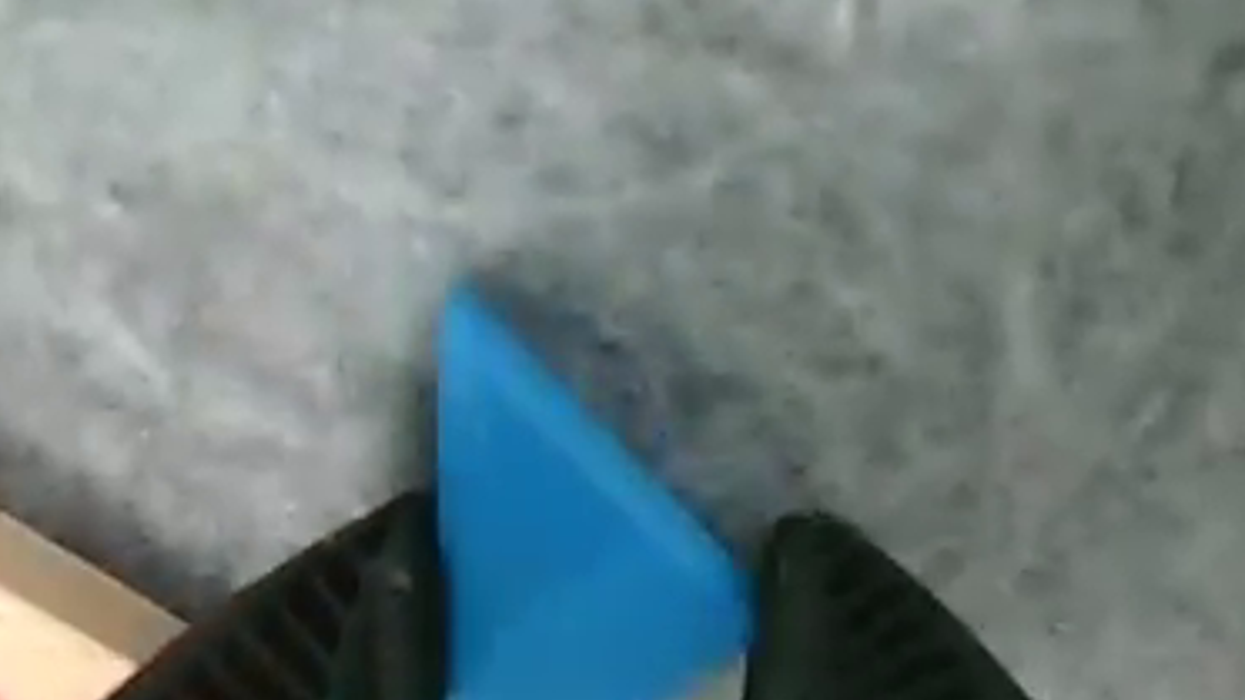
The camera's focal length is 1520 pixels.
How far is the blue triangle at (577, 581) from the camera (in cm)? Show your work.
Real size ~ 2.3 cm
Endpoints: (445, 581), (743, 582)
Apparent size = sqrt((743 - 445)**2 + (582 - 581)**2) = 298 px
Distance = focal length * real size / apparent size = 1520 * 2.3 / 298 = 11.7 cm
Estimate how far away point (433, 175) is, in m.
0.111
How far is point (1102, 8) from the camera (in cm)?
10.7
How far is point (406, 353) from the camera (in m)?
0.115
